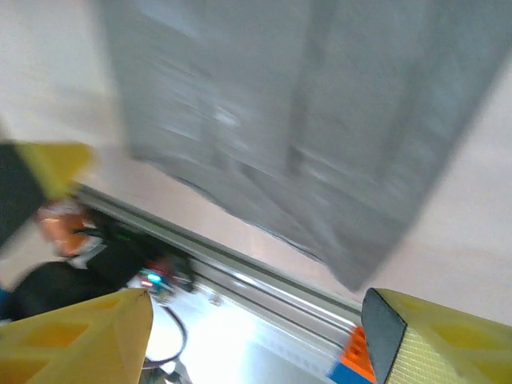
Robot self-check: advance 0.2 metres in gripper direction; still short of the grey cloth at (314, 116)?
nope

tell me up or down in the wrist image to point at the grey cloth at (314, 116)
up

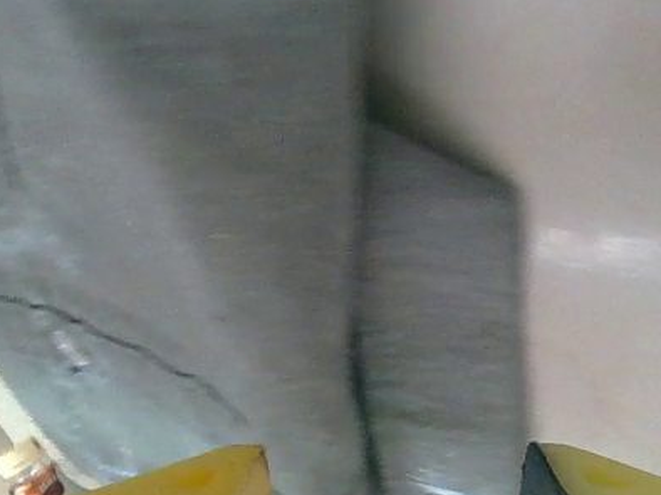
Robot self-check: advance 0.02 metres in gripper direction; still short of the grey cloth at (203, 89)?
yep

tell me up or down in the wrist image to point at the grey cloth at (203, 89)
up

